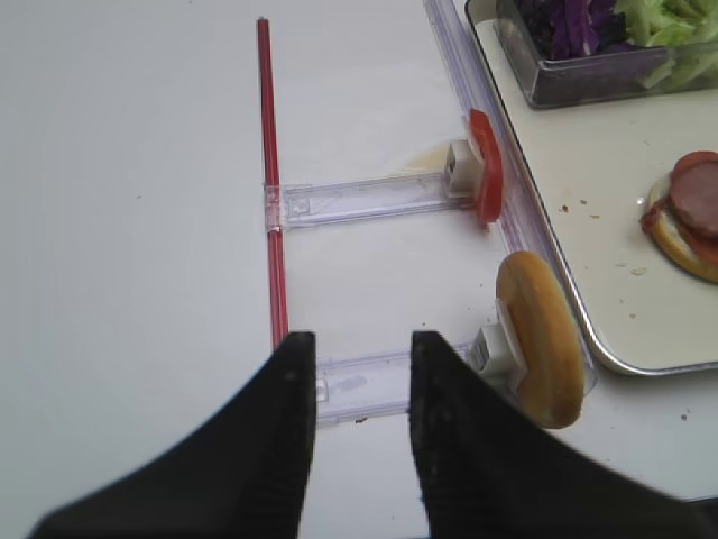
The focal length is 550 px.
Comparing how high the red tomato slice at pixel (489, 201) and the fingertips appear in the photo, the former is higher.
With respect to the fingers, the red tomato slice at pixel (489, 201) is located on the right.
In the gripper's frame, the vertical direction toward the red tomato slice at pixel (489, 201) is down.
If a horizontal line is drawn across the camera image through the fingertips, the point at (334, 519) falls below it.
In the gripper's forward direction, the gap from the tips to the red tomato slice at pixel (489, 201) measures 240 millimetres.
